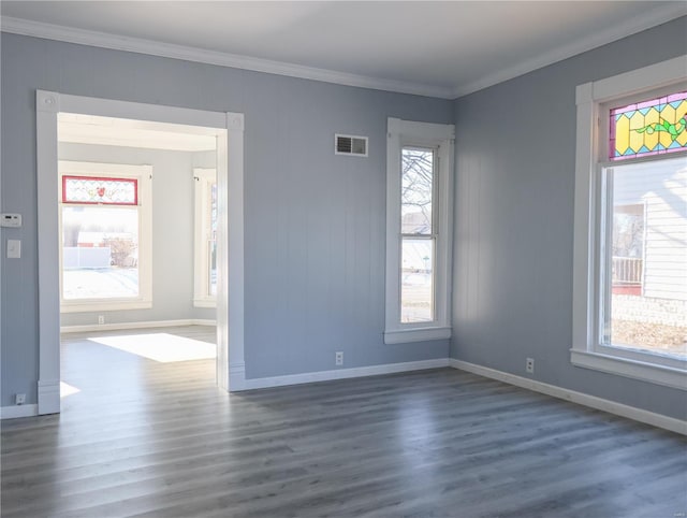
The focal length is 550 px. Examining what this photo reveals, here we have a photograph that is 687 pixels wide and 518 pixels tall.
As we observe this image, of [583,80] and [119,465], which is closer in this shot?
[119,465]

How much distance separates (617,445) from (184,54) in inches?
167

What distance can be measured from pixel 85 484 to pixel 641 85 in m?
4.28

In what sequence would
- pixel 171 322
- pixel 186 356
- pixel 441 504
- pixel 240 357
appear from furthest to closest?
1. pixel 171 322
2. pixel 186 356
3. pixel 240 357
4. pixel 441 504

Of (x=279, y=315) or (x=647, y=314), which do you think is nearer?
(x=647, y=314)

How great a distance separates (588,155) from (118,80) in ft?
12.0

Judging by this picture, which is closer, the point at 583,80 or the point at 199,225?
the point at 583,80

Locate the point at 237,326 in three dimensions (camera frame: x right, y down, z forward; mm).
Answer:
(-905, 574, 4711)

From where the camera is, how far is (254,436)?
11.7 ft

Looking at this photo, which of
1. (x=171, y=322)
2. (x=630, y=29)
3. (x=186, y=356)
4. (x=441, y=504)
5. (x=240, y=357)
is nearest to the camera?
(x=441, y=504)

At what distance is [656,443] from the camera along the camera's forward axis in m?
3.47

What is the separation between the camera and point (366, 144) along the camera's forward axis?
5.25 m

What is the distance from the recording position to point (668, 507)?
8.62ft

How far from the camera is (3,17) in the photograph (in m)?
3.81

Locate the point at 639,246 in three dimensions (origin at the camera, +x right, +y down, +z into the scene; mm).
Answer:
(2142, -89, 3986)

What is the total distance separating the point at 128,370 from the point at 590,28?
4.99 m

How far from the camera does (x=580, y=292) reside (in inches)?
170

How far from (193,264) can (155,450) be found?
546 cm

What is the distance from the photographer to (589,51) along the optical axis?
13.9 ft

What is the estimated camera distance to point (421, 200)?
5641mm

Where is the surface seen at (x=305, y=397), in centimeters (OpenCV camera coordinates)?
(-31, 113, 452)

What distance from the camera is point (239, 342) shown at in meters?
4.72

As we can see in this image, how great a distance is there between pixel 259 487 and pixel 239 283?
217 cm
